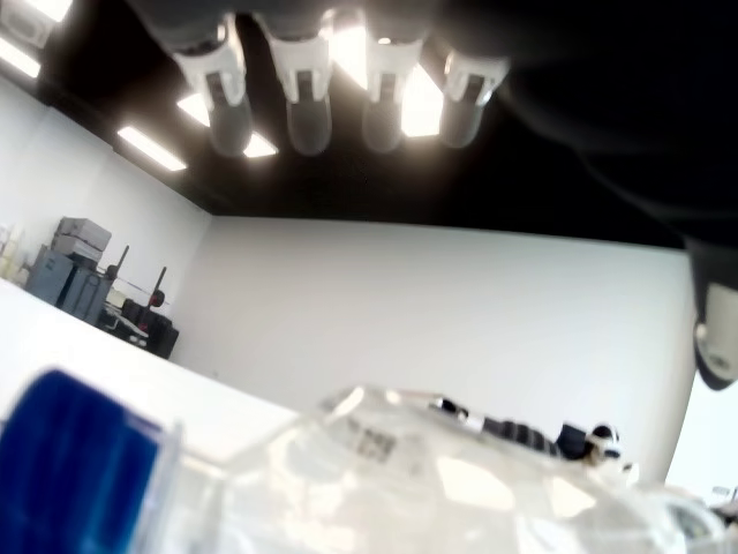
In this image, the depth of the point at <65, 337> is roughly 18.7 in.
